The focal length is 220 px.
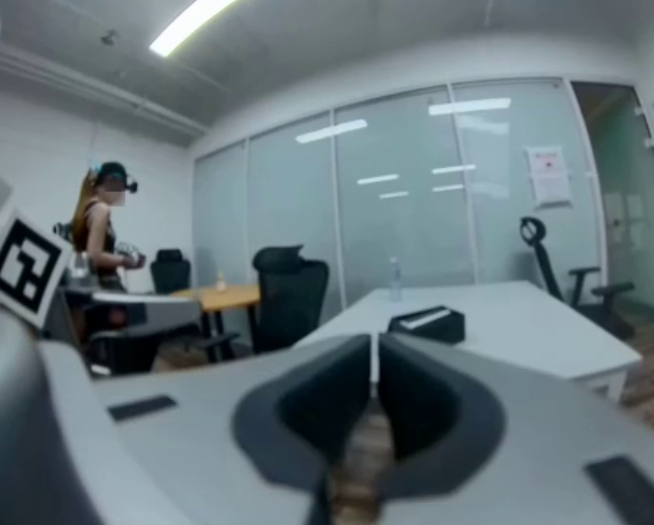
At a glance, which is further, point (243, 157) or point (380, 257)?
point (243, 157)

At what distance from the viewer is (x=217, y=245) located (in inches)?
106.91

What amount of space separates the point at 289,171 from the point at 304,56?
1.468m

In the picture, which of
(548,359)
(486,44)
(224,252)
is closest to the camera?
(548,359)

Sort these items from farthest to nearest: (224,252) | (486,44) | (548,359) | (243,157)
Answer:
(224,252) → (243,157) → (486,44) → (548,359)

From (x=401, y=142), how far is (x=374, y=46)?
3.919 ft

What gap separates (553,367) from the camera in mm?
325

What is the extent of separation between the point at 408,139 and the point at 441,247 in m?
0.923

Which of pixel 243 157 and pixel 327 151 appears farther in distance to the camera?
pixel 243 157

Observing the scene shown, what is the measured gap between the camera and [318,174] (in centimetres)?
195.2

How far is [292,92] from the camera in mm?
2068

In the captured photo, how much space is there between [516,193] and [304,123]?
2057 mm

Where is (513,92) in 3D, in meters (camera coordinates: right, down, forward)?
(1.462, -1.360, 1.050)

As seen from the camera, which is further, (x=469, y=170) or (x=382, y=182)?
(x=382, y=182)

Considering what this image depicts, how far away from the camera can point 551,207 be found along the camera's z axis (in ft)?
3.502

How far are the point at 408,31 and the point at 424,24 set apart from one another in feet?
0.628

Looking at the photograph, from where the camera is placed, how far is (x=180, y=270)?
279.9 centimetres

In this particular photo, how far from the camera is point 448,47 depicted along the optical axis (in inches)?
48.55

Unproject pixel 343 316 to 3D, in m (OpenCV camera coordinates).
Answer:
(0.074, 0.251, 1.031)

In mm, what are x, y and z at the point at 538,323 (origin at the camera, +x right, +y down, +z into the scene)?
(685, 238, 532)

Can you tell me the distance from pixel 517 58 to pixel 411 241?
6.409ft

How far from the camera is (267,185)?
2253 millimetres

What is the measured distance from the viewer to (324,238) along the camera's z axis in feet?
6.479
